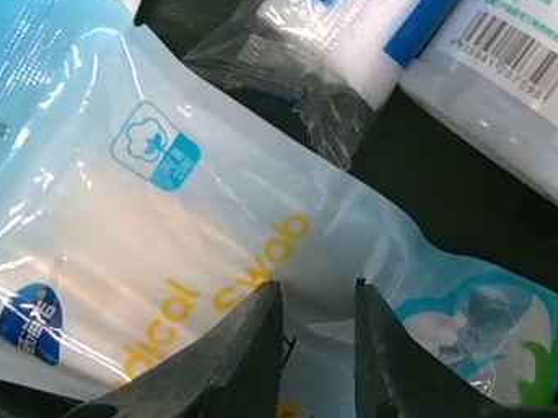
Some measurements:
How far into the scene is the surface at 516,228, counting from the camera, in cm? 16
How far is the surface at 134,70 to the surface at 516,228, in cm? 10
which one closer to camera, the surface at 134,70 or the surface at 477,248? surface at 134,70
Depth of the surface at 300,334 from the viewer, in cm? 16
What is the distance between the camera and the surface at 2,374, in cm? 15
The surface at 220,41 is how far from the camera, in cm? 13
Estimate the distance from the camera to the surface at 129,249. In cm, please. 14
